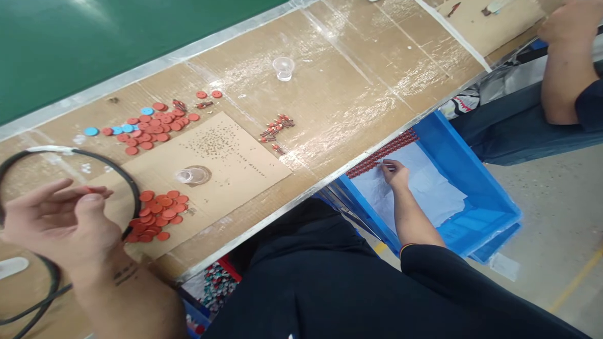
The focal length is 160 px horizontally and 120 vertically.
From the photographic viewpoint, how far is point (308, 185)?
30.5cm

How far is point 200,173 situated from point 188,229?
0.409ft

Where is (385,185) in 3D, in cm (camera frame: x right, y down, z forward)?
(29.6, 7.6, 55.4)

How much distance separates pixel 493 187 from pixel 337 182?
53.4 centimetres

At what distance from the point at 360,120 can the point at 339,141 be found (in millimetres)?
76

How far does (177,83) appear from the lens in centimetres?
28.5

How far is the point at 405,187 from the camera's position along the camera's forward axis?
1.500 ft

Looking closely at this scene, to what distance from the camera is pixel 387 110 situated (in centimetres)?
32.7

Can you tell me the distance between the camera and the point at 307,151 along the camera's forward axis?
12.07 inches

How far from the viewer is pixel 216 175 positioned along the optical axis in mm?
287

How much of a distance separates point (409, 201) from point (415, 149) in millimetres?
297

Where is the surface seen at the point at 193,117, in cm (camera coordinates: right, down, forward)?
(-19.2, -12.4, 28.9)

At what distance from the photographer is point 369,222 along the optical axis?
0.438 metres

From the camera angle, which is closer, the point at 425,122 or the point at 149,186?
the point at 149,186

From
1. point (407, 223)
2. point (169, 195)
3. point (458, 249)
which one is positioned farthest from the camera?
point (458, 249)

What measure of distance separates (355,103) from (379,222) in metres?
0.398

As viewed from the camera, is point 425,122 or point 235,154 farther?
point 425,122

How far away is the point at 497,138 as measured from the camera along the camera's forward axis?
49.1 centimetres

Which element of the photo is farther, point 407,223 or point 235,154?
point 407,223

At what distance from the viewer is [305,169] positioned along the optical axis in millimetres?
304

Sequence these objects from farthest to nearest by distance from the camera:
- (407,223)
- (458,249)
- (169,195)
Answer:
(458,249) → (407,223) → (169,195)

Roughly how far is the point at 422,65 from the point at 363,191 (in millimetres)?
467

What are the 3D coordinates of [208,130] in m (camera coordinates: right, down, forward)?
(-0.165, -0.092, 0.288)
